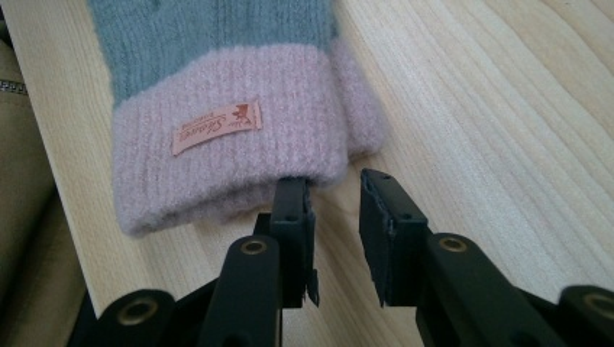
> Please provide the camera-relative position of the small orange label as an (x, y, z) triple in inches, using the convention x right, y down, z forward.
(-1.3, -0.6, 4.4)
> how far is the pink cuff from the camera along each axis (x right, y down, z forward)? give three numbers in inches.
(-1.0, -0.4, 4.3)
